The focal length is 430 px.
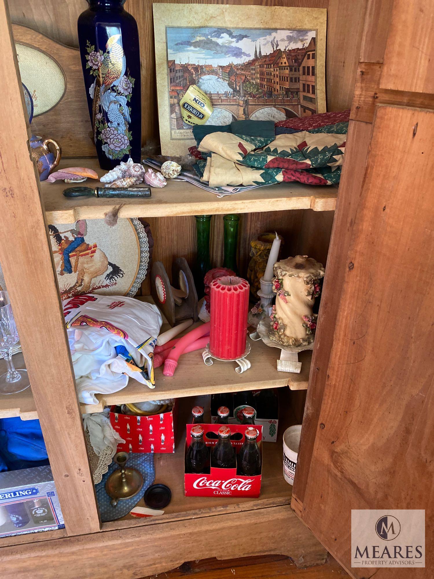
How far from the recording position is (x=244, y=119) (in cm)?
104

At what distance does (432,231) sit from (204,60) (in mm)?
677

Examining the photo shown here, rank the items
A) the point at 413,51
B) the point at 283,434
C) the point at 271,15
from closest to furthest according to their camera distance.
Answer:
the point at 413,51 → the point at 271,15 → the point at 283,434

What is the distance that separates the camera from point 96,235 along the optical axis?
1.14 meters

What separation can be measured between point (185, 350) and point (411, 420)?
549 mm

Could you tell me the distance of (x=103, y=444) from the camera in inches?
48.6

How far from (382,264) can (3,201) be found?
2.04 feet

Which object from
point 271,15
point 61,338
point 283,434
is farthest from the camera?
point 283,434

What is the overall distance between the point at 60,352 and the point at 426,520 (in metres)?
0.76

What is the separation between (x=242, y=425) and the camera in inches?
47.4

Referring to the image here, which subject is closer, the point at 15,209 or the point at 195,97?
the point at 15,209

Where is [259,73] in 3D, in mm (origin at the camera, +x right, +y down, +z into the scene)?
(104, -527, 1058)

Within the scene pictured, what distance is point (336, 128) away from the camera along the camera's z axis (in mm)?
920

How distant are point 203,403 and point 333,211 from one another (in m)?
0.75

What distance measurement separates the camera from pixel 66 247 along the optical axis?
1126 millimetres

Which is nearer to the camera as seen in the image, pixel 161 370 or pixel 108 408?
pixel 161 370

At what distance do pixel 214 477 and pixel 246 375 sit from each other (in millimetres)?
315

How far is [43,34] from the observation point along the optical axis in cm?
94

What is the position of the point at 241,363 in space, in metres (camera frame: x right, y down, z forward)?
(0.06, 0.18, 1.05)

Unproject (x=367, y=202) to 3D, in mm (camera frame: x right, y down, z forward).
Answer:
(248, -144, 714)

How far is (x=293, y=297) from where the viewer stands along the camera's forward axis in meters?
1.03

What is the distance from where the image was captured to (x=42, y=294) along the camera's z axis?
0.76 metres

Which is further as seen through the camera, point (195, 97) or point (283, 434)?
point (283, 434)
